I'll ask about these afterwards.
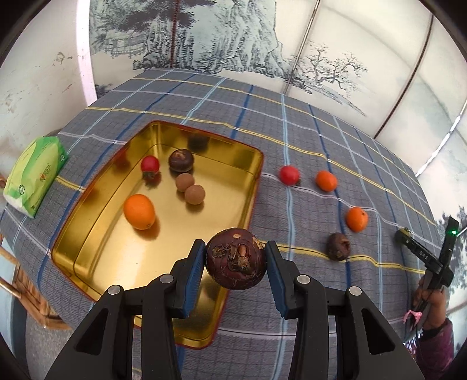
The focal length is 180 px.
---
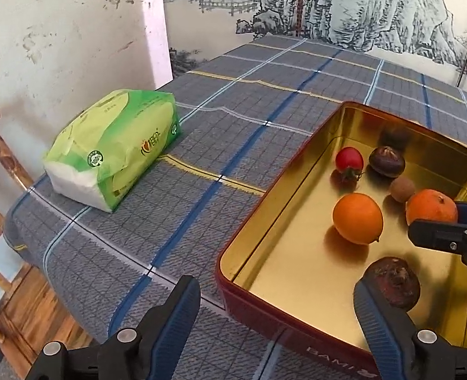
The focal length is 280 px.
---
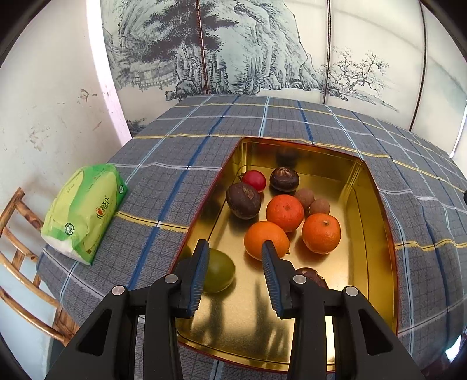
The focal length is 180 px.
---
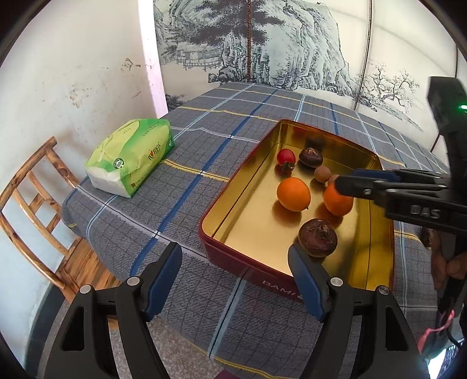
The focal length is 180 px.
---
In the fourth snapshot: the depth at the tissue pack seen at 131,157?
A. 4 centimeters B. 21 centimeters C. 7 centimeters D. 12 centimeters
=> B
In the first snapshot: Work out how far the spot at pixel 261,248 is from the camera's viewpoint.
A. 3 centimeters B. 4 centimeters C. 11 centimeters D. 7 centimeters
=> C
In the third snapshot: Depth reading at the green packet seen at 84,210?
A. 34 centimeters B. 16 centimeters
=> B
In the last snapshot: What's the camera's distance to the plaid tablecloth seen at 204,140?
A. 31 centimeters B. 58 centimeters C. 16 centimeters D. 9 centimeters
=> A
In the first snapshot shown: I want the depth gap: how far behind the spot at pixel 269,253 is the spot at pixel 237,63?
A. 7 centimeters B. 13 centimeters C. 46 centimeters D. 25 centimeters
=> C
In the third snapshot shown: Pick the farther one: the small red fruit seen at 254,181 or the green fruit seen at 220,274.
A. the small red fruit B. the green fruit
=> A
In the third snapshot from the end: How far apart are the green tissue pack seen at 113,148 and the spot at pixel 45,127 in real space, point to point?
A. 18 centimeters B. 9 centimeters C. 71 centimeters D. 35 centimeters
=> C
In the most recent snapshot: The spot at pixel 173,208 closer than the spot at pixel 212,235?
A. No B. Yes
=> A
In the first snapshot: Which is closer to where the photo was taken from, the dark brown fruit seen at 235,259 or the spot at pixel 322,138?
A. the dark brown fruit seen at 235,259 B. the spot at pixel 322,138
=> A
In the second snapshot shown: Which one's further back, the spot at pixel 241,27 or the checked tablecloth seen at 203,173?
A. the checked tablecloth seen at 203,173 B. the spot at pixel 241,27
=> B
